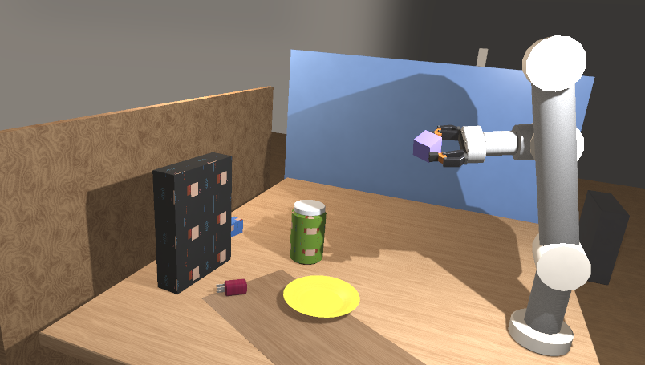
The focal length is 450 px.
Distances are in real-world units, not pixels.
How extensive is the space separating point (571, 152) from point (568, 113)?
0.070 metres

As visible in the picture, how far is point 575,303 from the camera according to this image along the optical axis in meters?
1.078

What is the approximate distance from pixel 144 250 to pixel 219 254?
25.3 cm

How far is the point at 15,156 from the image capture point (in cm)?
82.8

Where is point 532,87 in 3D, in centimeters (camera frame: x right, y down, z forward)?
(37.4, -16.9, 80.9)

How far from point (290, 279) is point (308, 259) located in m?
0.086

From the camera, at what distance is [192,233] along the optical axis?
99.4 centimetres

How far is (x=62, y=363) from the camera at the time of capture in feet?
3.333

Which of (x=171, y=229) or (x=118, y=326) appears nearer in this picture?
(x=118, y=326)

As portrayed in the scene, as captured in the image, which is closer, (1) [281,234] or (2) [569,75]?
(2) [569,75]

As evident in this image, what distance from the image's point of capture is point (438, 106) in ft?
5.168

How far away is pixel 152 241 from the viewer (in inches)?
48.81

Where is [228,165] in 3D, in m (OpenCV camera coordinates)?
(-0.223, -0.040, 1.067)

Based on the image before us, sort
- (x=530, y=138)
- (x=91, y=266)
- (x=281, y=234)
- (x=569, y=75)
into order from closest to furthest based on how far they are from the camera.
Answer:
(x=569, y=75) → (x=530, y=138) → (x=91, y=266) → (x=281, y=234)

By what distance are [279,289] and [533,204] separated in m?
0.987

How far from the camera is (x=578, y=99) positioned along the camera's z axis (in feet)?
4.678

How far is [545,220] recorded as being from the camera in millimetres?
846

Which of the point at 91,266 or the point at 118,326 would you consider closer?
the point at 118,326

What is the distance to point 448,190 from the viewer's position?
64.60 inches

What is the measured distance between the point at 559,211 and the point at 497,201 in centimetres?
79.2

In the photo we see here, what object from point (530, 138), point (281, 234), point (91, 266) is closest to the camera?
point (530, 138)

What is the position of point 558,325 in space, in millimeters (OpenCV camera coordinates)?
(465, 281, 889)

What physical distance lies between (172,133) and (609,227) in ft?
7.716
